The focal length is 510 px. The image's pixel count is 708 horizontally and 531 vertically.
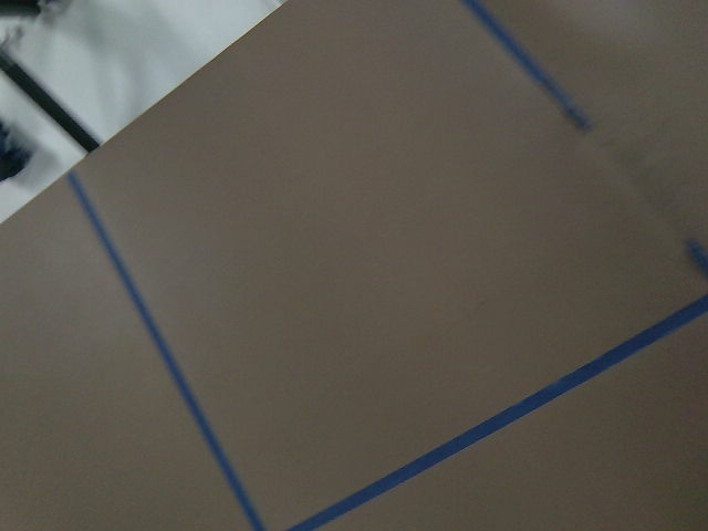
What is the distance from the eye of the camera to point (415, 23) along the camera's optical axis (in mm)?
442

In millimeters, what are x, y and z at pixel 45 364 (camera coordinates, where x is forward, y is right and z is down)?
(497, -299, 93)

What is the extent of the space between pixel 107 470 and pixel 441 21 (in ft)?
1.62

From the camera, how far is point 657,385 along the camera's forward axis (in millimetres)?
363

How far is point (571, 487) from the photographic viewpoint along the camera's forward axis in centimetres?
36.8

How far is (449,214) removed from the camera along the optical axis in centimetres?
41.4

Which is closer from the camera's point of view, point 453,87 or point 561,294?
point 561,294

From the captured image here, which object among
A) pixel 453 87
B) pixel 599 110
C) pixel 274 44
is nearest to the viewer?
pixel 599 110

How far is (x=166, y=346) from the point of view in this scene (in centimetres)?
46.5

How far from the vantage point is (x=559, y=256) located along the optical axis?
389 mm

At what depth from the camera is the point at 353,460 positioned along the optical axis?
0.41 m

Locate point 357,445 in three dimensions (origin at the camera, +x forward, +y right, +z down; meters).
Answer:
(0.411, 0.003, 0.141)

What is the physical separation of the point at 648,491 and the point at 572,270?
162 mm

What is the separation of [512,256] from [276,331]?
20.4 centimetres

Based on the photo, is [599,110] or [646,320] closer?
[646,320]

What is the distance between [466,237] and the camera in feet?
1.34

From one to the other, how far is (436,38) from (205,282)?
292mm

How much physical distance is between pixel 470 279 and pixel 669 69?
217 mm

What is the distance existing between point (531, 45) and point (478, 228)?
155 millimetres

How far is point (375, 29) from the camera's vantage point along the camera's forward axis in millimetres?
450

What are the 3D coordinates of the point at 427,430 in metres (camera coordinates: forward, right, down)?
(0.399, 0.057, 0.126)

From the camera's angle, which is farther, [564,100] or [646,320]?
[564,100]

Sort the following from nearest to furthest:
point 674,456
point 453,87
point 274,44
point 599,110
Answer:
point 674,456 < point 599,110 < point 453,87 < point 274,44
